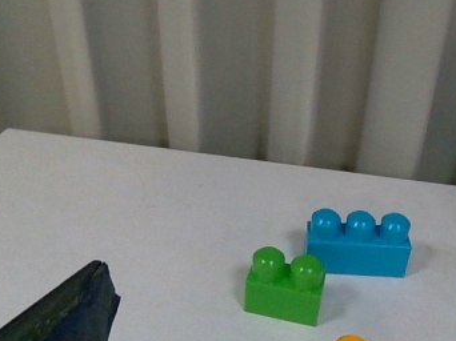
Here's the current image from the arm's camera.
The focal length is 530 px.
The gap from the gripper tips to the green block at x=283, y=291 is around 13.4 in.
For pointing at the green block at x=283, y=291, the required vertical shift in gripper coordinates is down.
